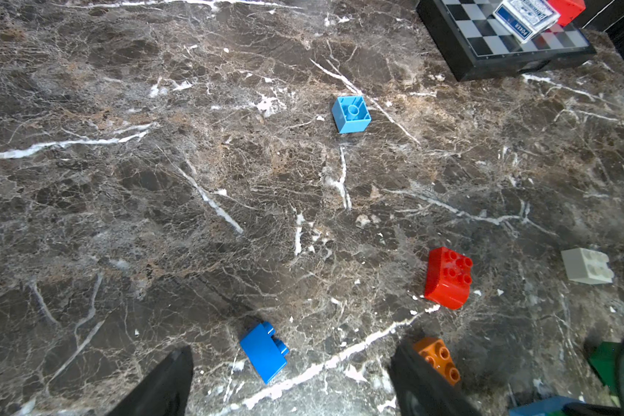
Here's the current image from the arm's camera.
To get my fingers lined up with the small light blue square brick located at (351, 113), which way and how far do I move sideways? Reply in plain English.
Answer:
The side offset from the fingertips to the small light blue square brick located at (351, 113) works out to 6.9 centimetres right.
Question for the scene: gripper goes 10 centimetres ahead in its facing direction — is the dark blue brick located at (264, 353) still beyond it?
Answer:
no
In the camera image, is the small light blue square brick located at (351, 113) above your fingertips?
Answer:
Yes.
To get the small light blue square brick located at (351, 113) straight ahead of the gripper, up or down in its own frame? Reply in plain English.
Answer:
For pointing at the small light blue square brick located at (351, 113), the required vertical shift in the tool frame is up.
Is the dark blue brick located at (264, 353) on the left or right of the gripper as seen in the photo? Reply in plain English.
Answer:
In the photo, the dark blue brick located at (264, 353) is found to the left of the gripper.
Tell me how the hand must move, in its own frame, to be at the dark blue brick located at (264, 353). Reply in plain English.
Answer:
The TCP reaches the dark blue brick located at (264, 353) after a tool-frame translation of 1.7 centimetres left, 7.0 centimetres down and 5.2 centimetres forward.
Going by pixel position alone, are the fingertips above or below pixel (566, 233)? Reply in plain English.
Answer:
In the picture, the fingertips are below pixel (566, 233).
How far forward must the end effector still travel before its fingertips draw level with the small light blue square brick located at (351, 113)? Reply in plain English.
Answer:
Moving straight along its axis, the tool tip reaches the level of the small light blue square brick located at (351, 113) after 22.7 centimetres.
